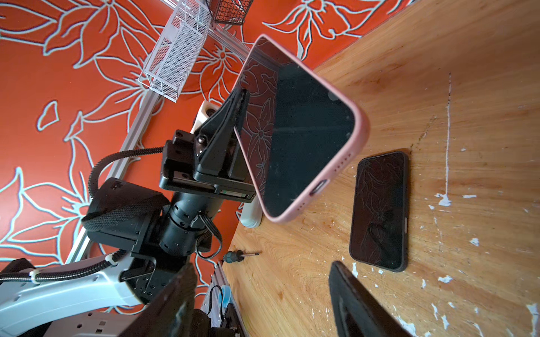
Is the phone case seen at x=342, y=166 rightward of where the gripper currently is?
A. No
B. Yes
B.
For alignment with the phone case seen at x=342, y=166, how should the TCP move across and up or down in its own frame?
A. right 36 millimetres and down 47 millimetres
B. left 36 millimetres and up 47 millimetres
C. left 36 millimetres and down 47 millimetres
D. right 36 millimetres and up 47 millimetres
D.
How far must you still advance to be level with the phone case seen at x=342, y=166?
17 millimetres
